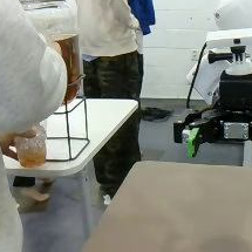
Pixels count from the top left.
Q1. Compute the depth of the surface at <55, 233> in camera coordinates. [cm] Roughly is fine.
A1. 220cm

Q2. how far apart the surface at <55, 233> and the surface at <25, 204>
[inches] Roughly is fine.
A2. 14in

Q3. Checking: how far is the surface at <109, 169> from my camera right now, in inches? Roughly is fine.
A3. 89in

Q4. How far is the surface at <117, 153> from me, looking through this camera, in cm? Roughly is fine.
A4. 223cm

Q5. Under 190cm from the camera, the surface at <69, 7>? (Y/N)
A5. Y

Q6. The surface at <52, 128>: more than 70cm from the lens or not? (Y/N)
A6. Y

